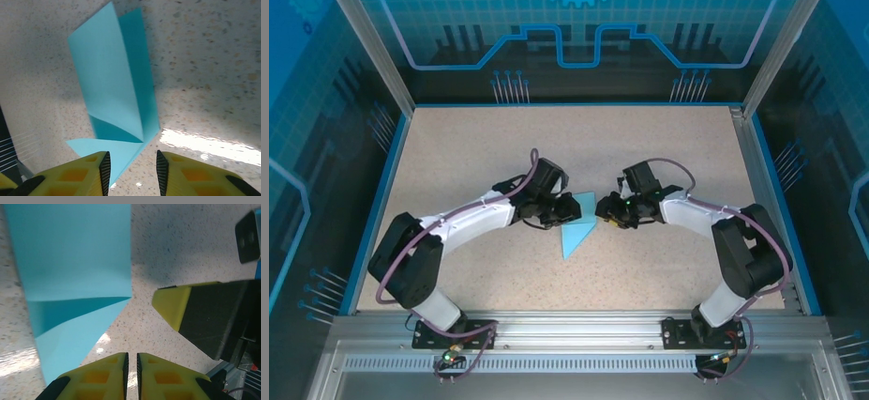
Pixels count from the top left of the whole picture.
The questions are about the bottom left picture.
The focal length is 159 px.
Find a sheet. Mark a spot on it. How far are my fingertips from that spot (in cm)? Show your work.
Where the fingertips would meet: pixel (132, 360), depth ≈ 9.3 cm
Sheet: pixel (69, 261), depth ≈ 15.4 cm
Ahead = object depth - fingertip depth = 15.4 - 9.3 = 6.1 cm
Right of the fingertips ≈ -6.1 cm
Down from the fingertips ≈ -7.4 cm
Straight-line distance = sqrt(ahead^2 + right^2 + down^2) = sqrt(6.1^2 + (-6.1)^2 + (-7.4)^2) = 11.4 cm
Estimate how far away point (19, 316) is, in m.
0.138
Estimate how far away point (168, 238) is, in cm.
22.8
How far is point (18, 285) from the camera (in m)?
0.133
